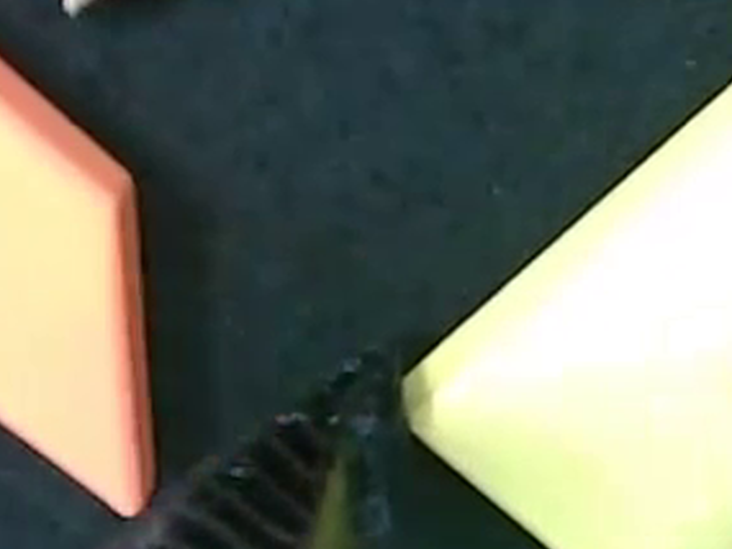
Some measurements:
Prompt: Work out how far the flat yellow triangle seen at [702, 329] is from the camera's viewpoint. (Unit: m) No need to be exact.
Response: 0.12 meters

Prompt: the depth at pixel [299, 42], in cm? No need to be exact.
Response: 11 centimeters

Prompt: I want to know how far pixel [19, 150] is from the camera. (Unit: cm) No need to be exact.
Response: 11 centimeters

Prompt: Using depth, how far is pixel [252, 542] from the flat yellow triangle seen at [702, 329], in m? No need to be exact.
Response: 0.05 meters

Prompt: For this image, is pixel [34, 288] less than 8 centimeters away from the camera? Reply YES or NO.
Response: NO

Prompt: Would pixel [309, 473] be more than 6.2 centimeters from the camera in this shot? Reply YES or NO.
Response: YES

